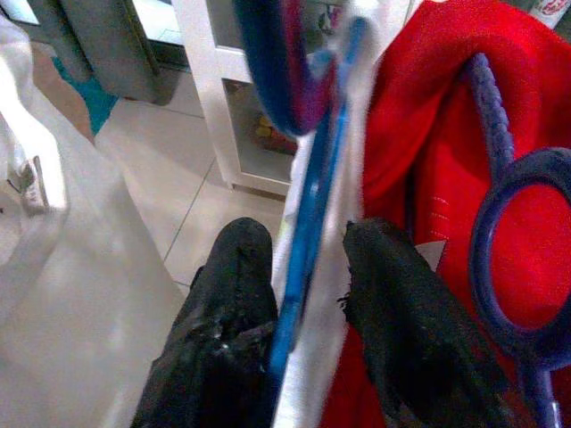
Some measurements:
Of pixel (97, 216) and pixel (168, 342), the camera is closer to pixel (168, 342).
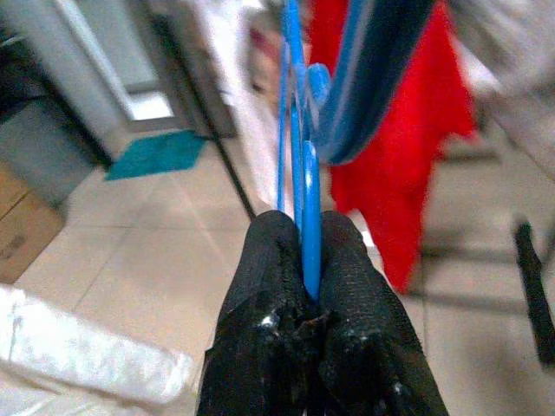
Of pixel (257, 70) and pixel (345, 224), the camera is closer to pixel (345, 224).
